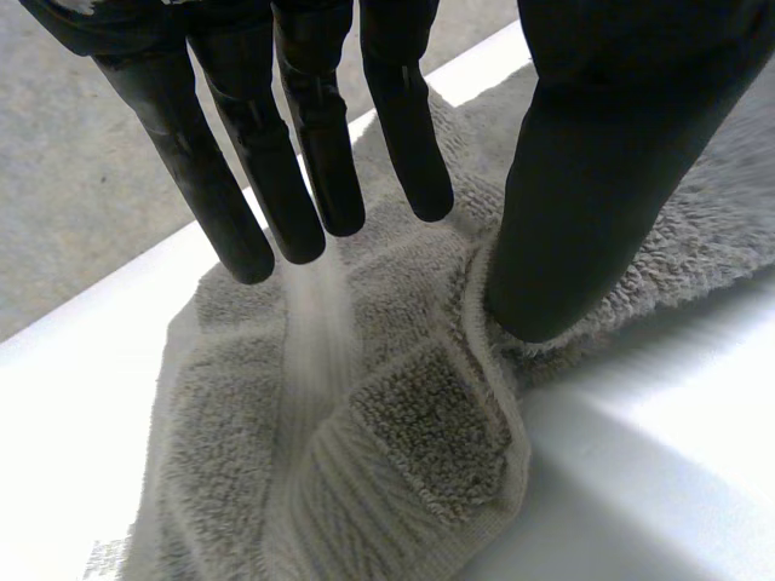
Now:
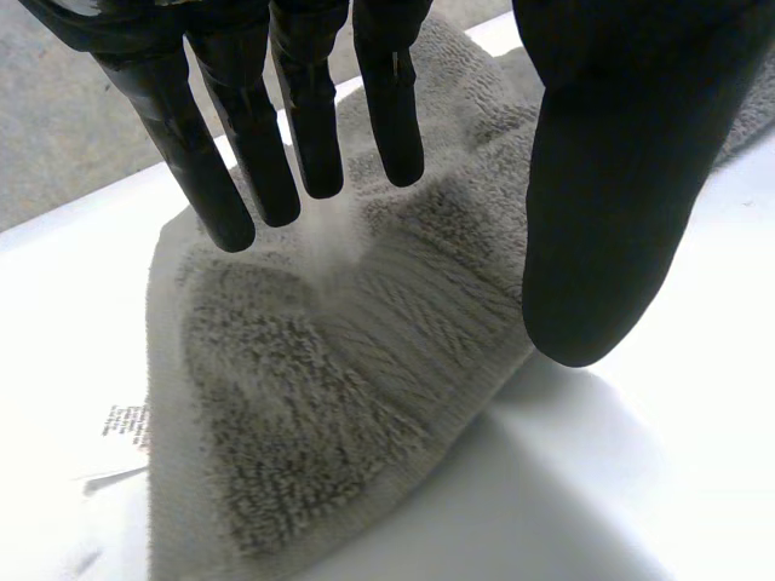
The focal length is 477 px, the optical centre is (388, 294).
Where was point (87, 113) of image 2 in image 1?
[87, 206]
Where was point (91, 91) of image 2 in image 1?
[88, 186]
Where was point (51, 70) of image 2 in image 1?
[49, 173]
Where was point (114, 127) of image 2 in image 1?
[113, 215]
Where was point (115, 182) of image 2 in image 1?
[120, 267]
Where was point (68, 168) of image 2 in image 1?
[74, 261]
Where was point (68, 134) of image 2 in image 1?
[71, 229]
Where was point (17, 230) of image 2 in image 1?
[33, 329]
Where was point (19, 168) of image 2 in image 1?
[29, 269]
